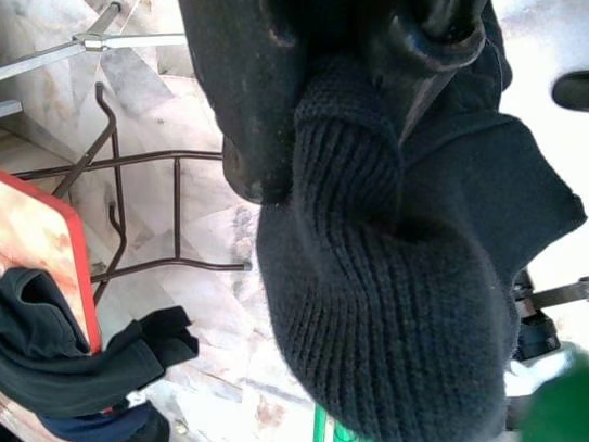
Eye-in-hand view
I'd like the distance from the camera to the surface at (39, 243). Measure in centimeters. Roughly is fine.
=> 55 cm.
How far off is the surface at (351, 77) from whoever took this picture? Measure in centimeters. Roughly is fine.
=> 6 cm.
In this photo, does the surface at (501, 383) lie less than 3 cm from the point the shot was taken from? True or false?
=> False.
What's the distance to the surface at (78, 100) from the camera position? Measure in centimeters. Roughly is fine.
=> 134 cm.
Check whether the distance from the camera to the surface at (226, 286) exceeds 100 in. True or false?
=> False.
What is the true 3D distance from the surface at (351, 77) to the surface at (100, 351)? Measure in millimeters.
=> 723 mm.
